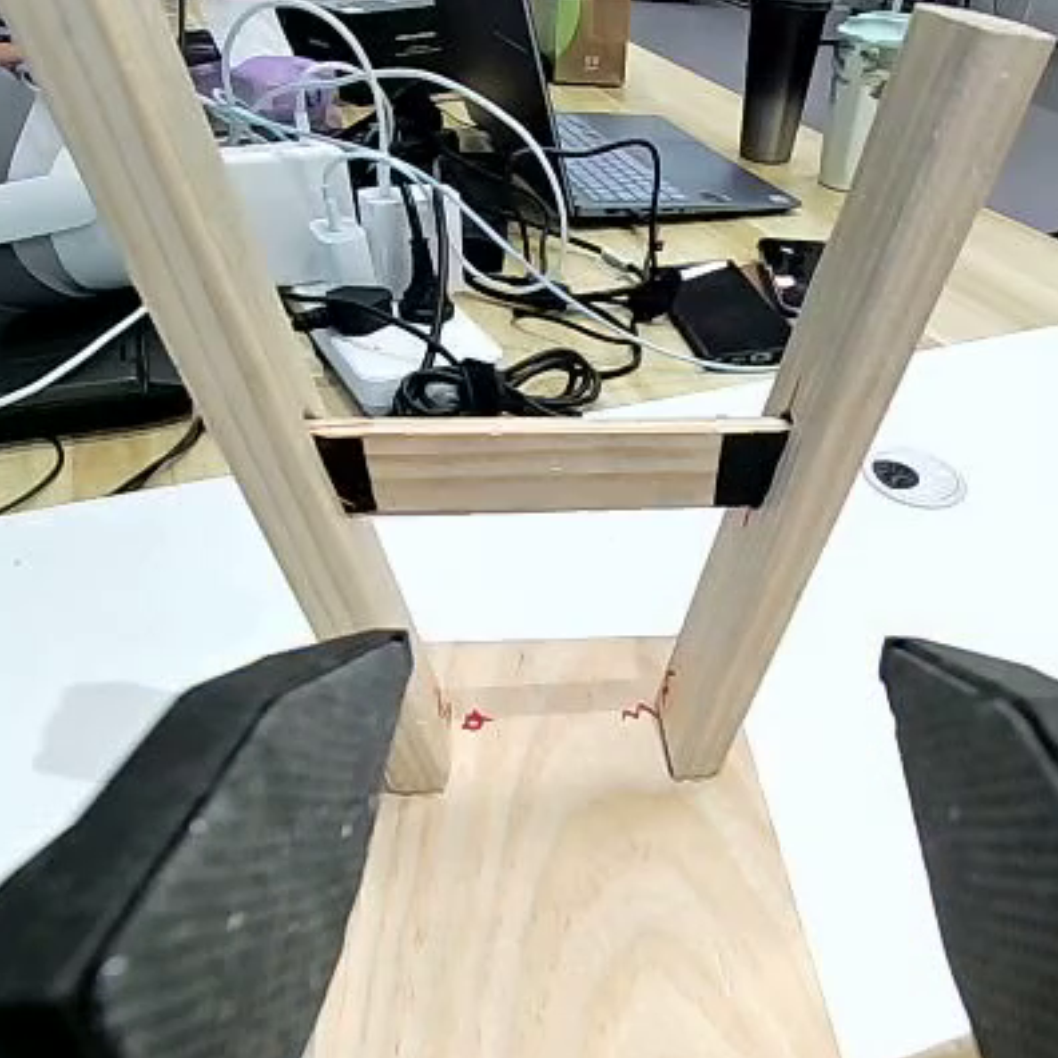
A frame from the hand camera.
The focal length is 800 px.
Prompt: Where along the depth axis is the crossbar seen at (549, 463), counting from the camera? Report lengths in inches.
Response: approx. 8.3 inches

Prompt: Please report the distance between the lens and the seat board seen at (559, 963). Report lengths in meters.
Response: approx. 0.249 meters

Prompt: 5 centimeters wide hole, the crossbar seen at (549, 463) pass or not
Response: yes

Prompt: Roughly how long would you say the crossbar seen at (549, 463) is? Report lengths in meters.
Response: approx. 0.117 meters

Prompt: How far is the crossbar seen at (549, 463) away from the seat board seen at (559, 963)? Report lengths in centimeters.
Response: approx. 15.1 centimeters

